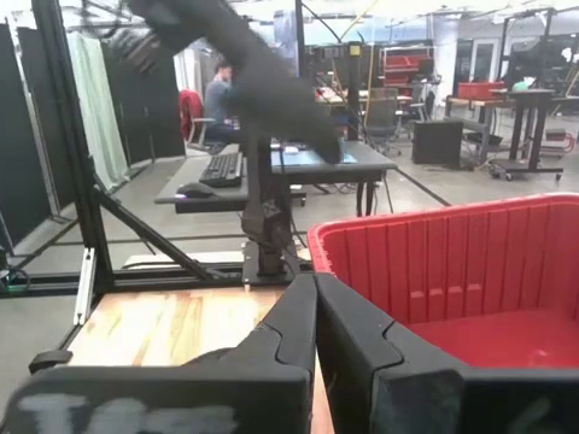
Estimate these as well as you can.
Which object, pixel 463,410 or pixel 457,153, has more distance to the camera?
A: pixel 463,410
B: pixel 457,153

B

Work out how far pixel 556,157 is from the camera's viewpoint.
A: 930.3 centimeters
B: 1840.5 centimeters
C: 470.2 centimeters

C

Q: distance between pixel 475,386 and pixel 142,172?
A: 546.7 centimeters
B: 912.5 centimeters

A

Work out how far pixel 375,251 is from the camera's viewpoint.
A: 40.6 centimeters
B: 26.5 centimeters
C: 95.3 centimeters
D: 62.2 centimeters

D

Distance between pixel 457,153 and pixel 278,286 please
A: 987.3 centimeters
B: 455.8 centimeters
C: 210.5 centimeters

B

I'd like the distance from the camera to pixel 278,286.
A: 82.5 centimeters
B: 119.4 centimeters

A

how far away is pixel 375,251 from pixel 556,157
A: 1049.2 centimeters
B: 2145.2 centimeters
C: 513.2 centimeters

C

